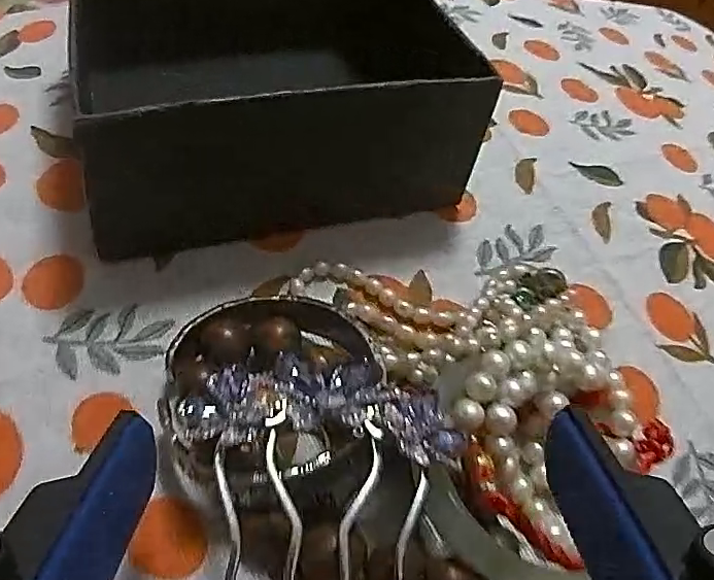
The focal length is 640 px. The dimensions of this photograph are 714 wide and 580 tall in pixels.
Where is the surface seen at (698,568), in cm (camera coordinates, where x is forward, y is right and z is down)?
(6.9, 4.5, 3.7)

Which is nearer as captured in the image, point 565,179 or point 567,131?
point 565,179

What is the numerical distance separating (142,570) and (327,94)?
0.132 m

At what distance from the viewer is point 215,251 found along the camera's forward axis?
0.199m

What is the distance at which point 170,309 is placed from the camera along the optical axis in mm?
183

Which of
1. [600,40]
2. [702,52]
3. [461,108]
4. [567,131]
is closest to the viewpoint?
[461,108]

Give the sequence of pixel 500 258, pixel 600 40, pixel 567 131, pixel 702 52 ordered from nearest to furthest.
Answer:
1. pixel 500 258
2. pixel 567 131
3. pixel 600 40
4. pixel 702 52

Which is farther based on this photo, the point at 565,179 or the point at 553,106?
the point at 553,106

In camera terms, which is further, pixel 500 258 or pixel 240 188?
pixel 500 258

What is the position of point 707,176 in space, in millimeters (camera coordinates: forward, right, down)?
(276, 174, -54)

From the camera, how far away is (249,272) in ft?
0.644

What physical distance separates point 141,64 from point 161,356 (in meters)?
0.148

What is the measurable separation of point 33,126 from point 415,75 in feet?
0.505

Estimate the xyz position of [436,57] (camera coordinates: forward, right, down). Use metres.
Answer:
(0.216, 0.029, -0.083)

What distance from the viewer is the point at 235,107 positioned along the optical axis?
0.159 meters

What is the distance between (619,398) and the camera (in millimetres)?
168

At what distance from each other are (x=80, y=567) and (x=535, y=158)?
232 mm

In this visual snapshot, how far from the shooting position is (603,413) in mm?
168

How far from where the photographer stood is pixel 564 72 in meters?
0.311

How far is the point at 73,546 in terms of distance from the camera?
0.261 feet

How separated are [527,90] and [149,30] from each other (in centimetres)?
18.0

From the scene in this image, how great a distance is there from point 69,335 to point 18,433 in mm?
34

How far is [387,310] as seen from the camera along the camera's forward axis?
196 mm
